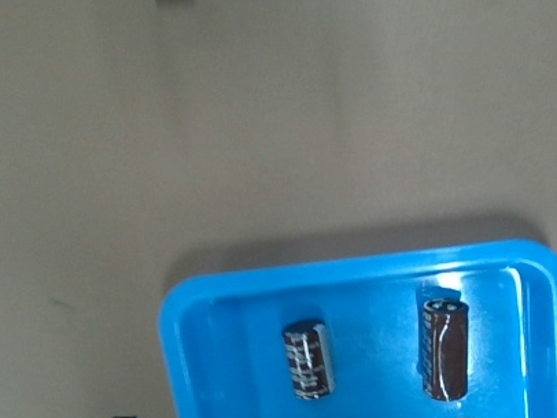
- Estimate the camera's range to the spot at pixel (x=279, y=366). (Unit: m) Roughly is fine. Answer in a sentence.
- The spot at pixel (x=279, y=366) appears at a camera distance of 0.37 m.
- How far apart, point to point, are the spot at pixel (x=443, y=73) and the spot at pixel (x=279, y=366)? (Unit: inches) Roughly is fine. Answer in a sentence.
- The vector from the spot at pixel (x=443, y=73) to the spot at pixel (x=279, y=366) has a length of 9 in.
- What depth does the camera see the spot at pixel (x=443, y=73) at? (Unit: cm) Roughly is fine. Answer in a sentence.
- From where the picture was taken, the spot at pixel (x=443, y=73) is about 33 cm away.
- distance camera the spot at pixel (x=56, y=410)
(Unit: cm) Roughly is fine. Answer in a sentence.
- The distance between the lens and the spot at pixel (x=56, y=410) is 41 cm.
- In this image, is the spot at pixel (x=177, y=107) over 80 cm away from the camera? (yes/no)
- No.
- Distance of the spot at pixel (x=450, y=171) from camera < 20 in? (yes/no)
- Yes.
